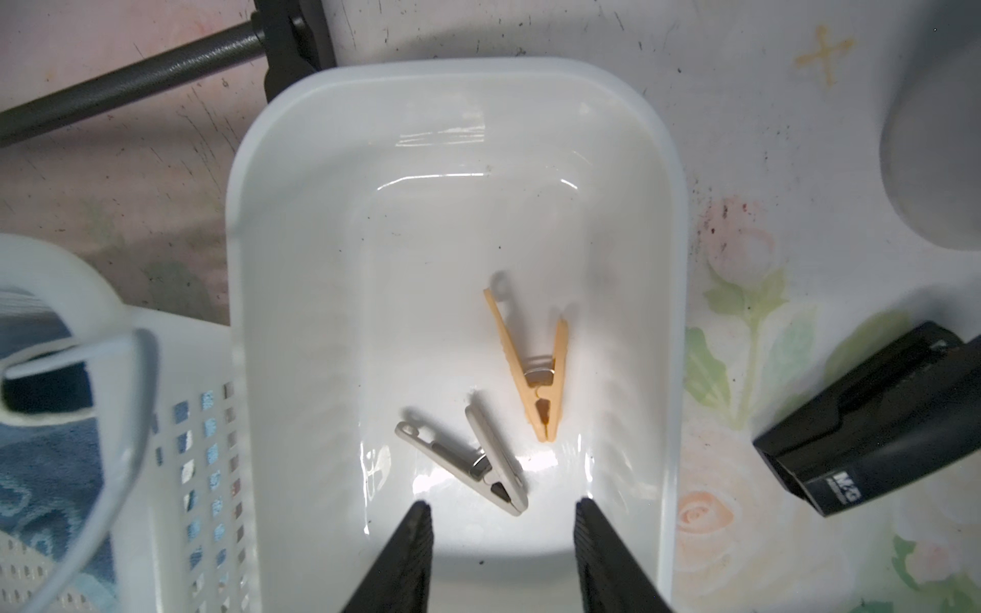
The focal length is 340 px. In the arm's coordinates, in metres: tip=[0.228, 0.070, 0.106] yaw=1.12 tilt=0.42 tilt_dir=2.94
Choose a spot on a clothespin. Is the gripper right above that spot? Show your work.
Clothespin: at (539, 394)
Where the gripper would land: (516, 407)
Error right in the picture: about 0.012 m
Error up in the picture: about 0.009 m
Picture right, in the arm's axes = (cos(yaw), sin(yaw)) = (cos(1.12), sin(1.12)) = (0.436, 0.900)
Picture up, in the arm's axes = (-sin(yaw), cos(yaw)) = (-0.900, 0.436)
Move = error right * picture right + error up * picture up = 0.012 * (0.436, 0.900) + 0.009 * (-0.900, 0.436) = (-0.003, 0.015) m
New position = tip + move = (0.228, 0.070) + (-0.003, 0.015) = (0.225, 0.085) m
Distance to move = sqrt((-0.003)^2 + 0.015^2) = 0.015 m
Lined up (within 0.02 m)? 0.015 < 0.02, so yes
